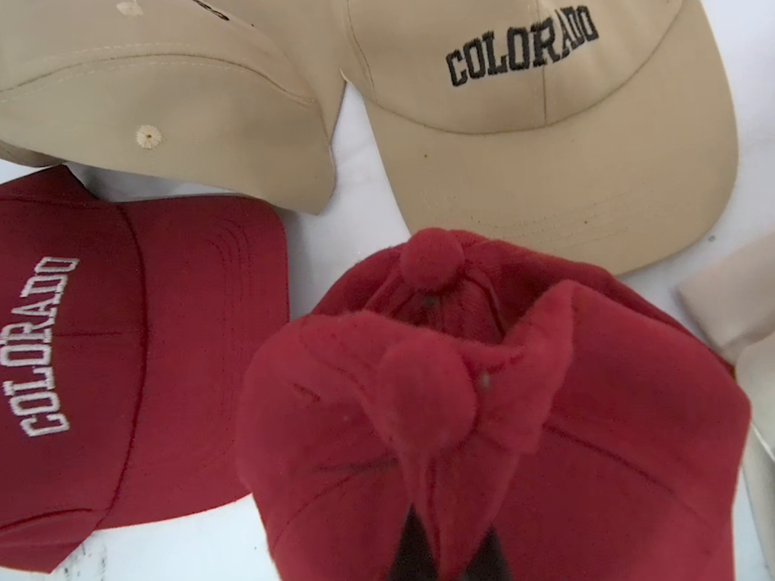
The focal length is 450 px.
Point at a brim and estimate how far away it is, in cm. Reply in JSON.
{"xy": [609, 187], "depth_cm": 20.5}
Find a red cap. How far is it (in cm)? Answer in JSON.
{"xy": [41, 327], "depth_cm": 19.2}
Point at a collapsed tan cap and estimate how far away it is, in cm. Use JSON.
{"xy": [99, 64], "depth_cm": 17.2}
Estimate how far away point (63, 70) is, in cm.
17.0
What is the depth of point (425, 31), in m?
0.190
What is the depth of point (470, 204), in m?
0.221
